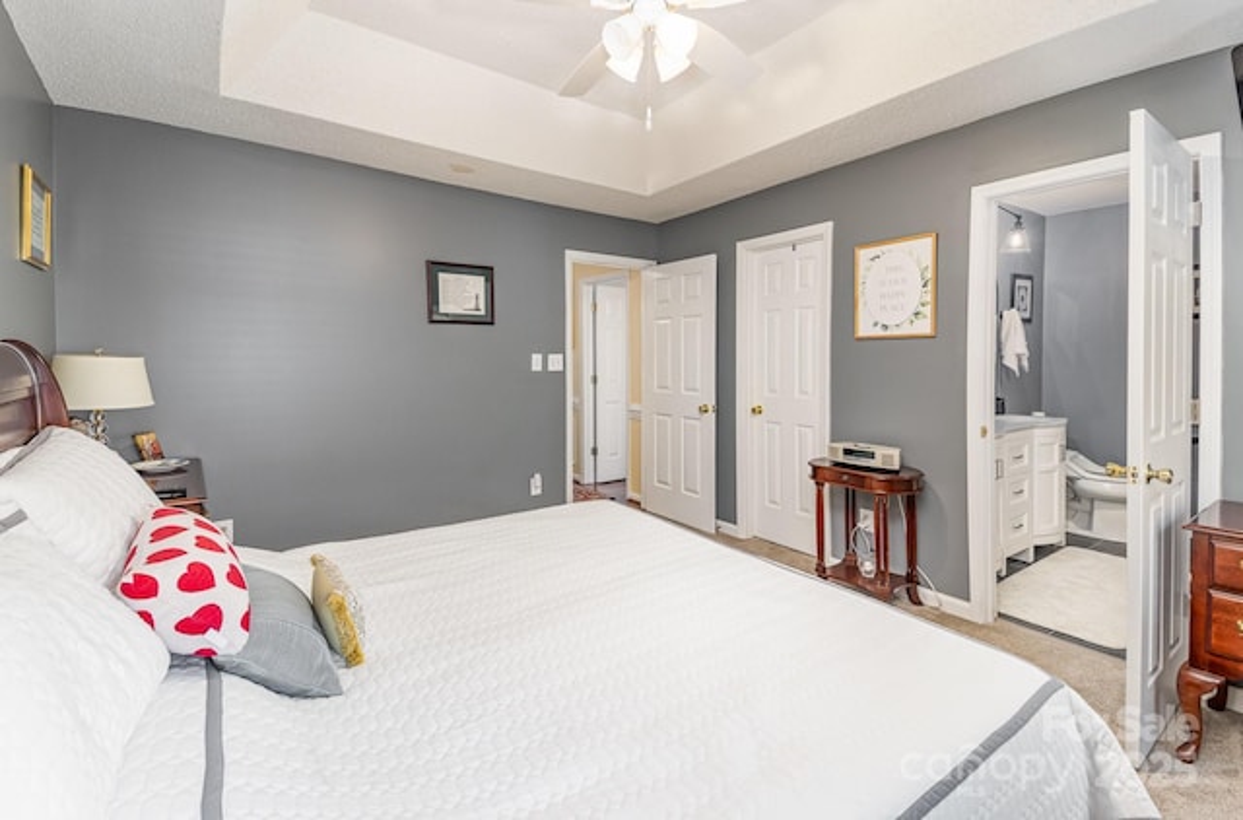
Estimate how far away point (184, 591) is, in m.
0.97
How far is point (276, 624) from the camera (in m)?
1.06
